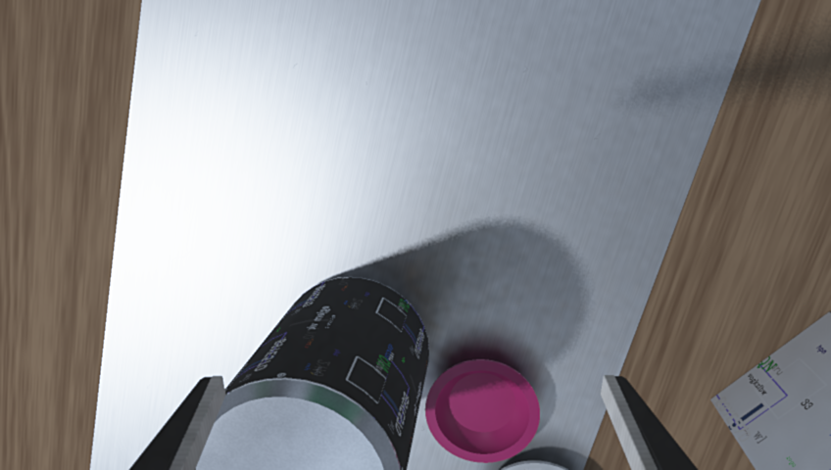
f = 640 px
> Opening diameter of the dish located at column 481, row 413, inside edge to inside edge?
45mm.
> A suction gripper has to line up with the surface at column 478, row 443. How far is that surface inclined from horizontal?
53 deg.
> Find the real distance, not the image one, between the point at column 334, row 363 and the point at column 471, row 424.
124mm.
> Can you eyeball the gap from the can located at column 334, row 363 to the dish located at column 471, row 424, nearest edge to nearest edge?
4mm.
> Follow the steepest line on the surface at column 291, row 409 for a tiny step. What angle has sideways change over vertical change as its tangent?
90 deg.
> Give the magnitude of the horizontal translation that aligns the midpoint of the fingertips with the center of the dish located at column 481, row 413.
97mm.
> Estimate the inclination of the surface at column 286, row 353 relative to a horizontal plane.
90 deg.
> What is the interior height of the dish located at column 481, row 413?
9mm.
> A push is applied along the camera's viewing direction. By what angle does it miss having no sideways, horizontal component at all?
17 deg.
